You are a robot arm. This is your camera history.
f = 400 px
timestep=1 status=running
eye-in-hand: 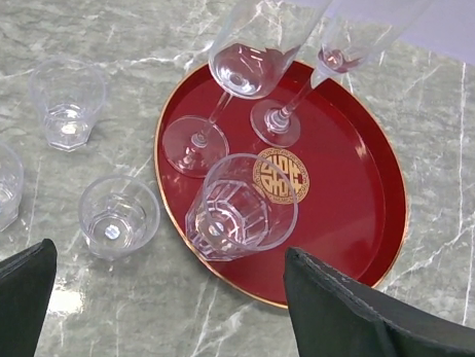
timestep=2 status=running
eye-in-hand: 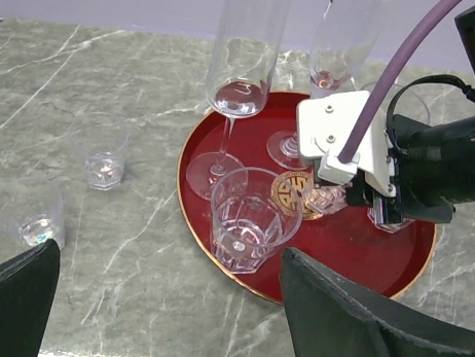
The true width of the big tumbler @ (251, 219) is 81 mm.
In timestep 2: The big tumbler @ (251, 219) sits 443 mm from the camera.
